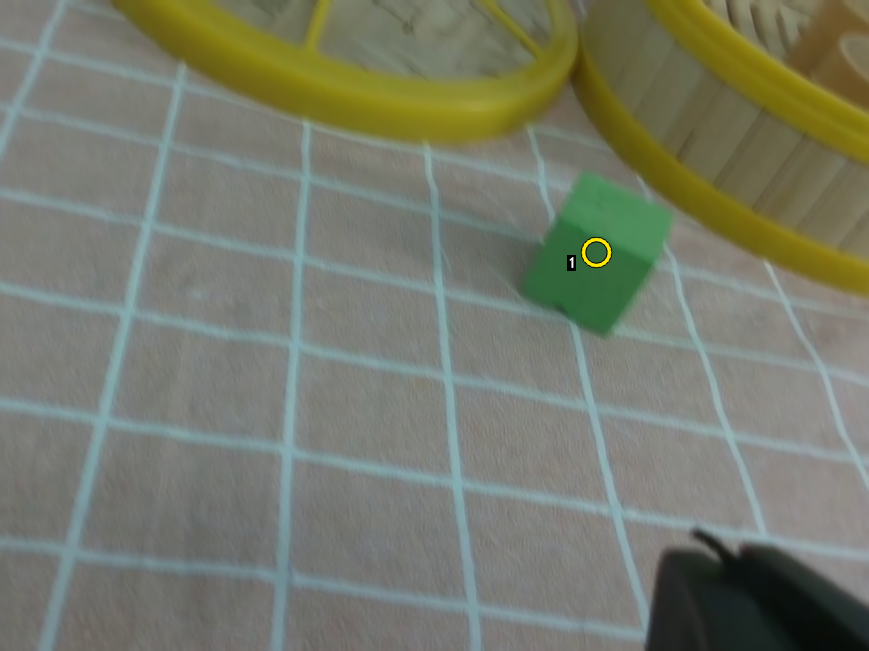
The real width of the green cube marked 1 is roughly 3.5 cm.
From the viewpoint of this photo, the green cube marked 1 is 30.7 cm away.
